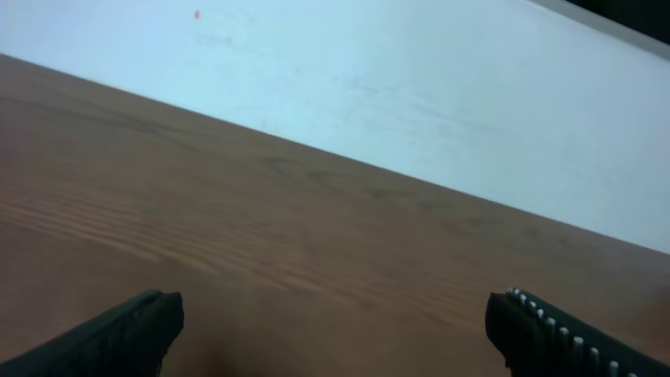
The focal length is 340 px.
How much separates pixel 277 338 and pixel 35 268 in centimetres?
22.6

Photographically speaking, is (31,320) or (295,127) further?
(295,127)

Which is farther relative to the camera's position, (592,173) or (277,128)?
(592,173)

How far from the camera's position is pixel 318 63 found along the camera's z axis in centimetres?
58.0

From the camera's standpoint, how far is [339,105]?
2.032 feet

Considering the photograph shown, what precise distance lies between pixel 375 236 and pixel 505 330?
407 mm

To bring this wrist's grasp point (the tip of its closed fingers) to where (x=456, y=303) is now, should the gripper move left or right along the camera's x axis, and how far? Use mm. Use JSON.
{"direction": "right", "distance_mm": 158}

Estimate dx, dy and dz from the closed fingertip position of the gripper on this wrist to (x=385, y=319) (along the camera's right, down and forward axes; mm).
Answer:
(55, 115, 289)

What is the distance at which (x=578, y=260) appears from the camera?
2.143ft

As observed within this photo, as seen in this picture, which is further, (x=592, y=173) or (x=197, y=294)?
(x=592, y=173)

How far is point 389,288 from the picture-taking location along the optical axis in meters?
0.43

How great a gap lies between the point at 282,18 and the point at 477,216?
0.50 meters

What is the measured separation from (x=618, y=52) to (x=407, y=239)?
496 millimetres

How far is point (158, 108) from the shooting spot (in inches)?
23.17

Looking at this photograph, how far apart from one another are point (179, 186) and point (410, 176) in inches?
17.28

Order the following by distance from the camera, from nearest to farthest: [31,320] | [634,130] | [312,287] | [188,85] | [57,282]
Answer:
[31,320] → [57,282] → [312,287] → [188,85] → [634,130]

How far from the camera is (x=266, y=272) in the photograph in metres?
0.38

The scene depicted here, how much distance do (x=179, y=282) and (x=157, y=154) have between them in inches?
9.10

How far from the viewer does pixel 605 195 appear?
2.422ft

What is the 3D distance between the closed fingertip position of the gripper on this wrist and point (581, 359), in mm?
57

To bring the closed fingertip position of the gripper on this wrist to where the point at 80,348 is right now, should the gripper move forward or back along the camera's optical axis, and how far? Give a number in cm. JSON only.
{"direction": "back", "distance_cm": 3.2}

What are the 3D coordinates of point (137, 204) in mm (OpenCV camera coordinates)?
(-236, 19, 400)

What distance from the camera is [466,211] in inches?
26.00

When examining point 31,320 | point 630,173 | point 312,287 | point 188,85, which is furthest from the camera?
point 630,173

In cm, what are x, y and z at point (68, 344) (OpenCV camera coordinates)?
(-5.0, 2.9, 6.2)

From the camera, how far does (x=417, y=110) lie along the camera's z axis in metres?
0.63

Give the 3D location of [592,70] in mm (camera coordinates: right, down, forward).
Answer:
(452, -209, 598)
